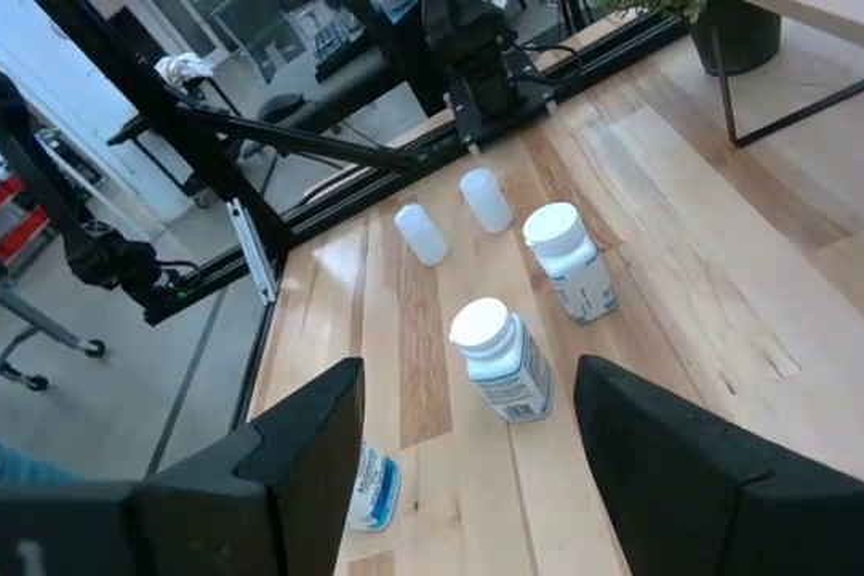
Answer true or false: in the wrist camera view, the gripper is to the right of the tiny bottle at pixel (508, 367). False.
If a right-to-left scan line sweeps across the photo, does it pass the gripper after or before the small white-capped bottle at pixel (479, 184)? After.
